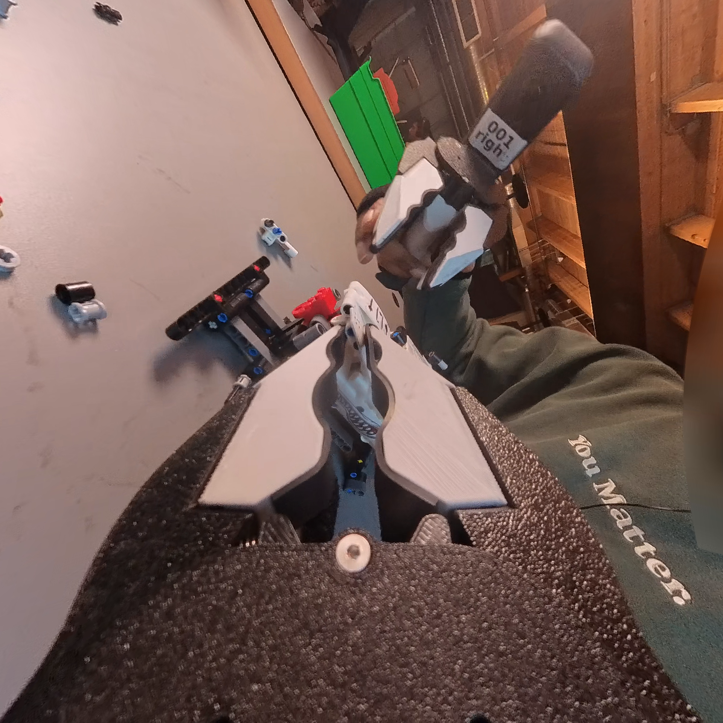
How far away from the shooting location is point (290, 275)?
0.267 meters

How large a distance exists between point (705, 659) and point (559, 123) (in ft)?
19.391

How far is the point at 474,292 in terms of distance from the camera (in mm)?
1419

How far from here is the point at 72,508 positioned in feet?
0.296

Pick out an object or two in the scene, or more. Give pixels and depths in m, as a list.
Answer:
- lego model [357, 403]: 0.157 m

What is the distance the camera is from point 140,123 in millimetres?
173

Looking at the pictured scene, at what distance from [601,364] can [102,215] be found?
46.7cm

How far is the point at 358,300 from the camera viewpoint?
0.156m

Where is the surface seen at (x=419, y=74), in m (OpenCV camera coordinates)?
(0.889, -4.416, 4.665)

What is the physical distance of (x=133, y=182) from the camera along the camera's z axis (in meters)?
0.154

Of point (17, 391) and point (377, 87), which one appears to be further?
point (377, 87)

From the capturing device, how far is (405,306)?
409mm

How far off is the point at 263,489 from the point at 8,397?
3.31 inches

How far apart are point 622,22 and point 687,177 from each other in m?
1.634

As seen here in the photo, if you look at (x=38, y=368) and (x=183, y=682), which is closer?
(x=183, y=682)

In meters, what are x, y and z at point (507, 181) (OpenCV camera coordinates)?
(2.300, -2.840, 4.782)

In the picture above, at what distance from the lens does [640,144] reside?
119.26 inches

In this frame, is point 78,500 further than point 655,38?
No
